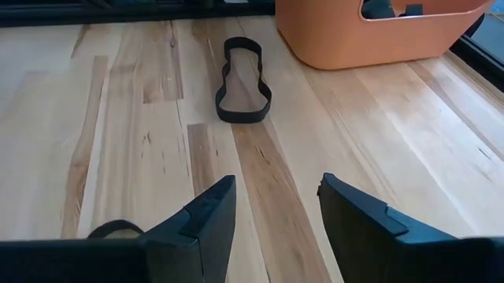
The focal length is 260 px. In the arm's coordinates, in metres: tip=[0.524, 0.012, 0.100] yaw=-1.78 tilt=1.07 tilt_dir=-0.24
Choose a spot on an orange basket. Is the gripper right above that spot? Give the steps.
Orange basket: pixel (336, 40)
Going straight down, the gripper lands at: (263, 257)
Error right in the picture: about 0.084 m
Error up in the picture: about 0.220 m
Picture right, in the arm's axes = (cos(yaw), sin(yaw)) = (cos(-1.78), sin(-1.78)) = (-0.208, -0.978)
Picture up, in the arm's axes = (-sin(yaw), cos(yaw)) = (0.978, -0.208)
Move = error right * picture right + error up * picture up = 0.084 * (-0.208, -0.978) + 0.220 * (0.978, -0.208) = (0.198, -0.128) m
New position = tip + move = (0.524, 0.012) + (0.198, -0.128) = (0.722, -0.116) m
Distance to move = sqrt(0.198^2 + (-0.128)^2) = 0.236 m
Lined up (within 0.02 m)? 0.236 >= 0.02, so no
